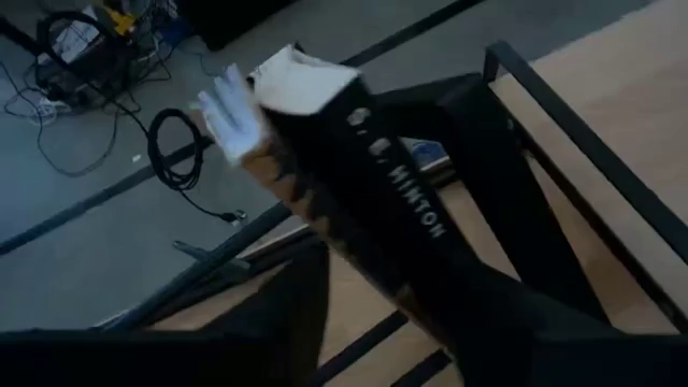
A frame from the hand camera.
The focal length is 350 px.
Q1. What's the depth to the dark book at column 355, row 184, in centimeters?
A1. Roughly 8.3 cm from the viewpoint.

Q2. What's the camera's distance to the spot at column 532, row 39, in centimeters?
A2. I'd estimate 127.2 cm.

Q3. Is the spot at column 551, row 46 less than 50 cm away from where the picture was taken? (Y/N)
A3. N.

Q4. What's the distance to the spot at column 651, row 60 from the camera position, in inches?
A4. 8.3 in or so.

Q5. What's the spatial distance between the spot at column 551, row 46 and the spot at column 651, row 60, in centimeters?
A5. My estimate is 125.5 cm.

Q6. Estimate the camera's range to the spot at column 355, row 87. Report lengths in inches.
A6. Depth: 2.9 in.

